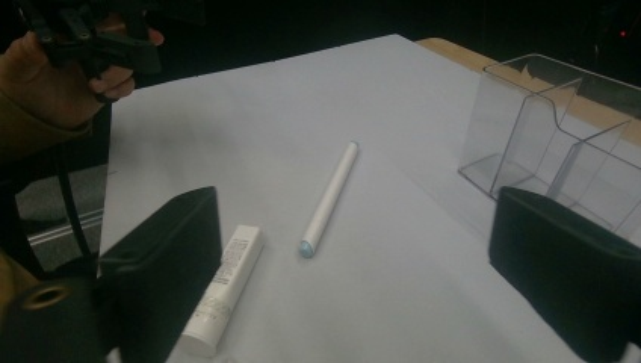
**Question:** How far is pixel 318,327 to the small white tube at 224,288?
**Answer:** 6 cm

**Question:** From where this photo was taken, how far away is the small white tube at 224,288?
**Answer:** 21 cm

**Question:** Pixel 608,41 further away than the white pen at 330,198? Answer yes or no.
**Answer:** yes

**Question:** If you measured straight from pixel 623,298 to the white pen at 330,198 with a ruler, what would you get?
**Answer:** 23 cm

**Question:** Depth reading at pixel 318,327?
**Answer:** 21 cm

